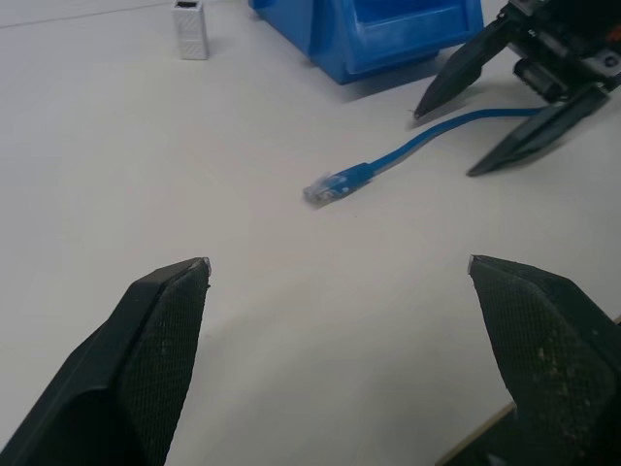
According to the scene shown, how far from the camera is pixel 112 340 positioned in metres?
0.06

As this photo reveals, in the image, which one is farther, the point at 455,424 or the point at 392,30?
the point at 392,30

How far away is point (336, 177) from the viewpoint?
19.7 cm

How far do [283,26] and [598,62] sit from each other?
203 mm

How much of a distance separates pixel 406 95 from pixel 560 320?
0.22 metres

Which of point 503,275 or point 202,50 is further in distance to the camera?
point 202,50

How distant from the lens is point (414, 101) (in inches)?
10.09

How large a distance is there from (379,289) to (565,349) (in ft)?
0.33

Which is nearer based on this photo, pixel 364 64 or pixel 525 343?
pixel 525 343

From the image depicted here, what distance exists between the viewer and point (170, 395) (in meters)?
0.07

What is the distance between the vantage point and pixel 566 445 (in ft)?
0.21

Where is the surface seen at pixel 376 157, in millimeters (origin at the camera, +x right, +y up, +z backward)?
(38, 44, -218)

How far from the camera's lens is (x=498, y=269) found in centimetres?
8.8

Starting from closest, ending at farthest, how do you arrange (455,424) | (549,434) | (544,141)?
(549,434) < (455,424) < (544,141)

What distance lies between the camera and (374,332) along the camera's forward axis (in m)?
0.15

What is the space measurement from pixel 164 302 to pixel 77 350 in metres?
0.02

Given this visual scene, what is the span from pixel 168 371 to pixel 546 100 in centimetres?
26.0

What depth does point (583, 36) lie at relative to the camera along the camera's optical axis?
20.0cm

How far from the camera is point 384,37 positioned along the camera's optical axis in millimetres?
230

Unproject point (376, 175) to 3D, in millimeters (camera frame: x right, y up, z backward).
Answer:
(36, 33, -210)

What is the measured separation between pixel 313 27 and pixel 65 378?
0.826ft

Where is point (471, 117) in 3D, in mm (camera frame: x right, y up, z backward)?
(105, 76, -248)

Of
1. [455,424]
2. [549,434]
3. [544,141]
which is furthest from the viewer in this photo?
[544,141]
